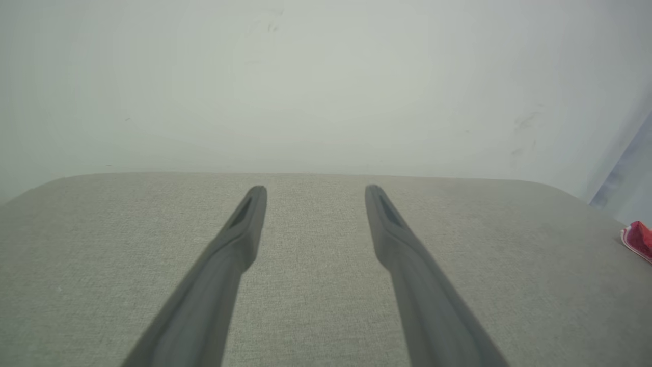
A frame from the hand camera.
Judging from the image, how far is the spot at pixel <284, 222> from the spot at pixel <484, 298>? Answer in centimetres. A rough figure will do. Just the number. 24
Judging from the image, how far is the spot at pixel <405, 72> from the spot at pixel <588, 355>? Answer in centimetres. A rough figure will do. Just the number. 56
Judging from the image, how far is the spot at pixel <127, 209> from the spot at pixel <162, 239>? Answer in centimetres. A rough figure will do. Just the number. 9
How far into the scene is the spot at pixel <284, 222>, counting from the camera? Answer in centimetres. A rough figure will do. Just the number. 33
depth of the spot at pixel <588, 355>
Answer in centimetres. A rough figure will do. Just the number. 22
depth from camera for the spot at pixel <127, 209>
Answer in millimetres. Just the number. 327
